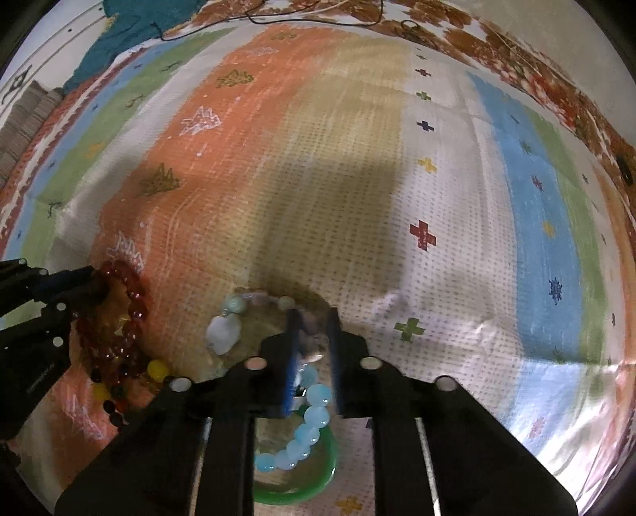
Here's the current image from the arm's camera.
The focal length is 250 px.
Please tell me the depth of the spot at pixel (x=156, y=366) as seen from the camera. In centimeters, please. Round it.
11 cm

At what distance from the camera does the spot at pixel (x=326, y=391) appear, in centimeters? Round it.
10 cm

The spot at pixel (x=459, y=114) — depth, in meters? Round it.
0.19 m

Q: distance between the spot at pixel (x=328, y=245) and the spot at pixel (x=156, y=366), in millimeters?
124 mm

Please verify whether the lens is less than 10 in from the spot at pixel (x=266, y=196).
yes

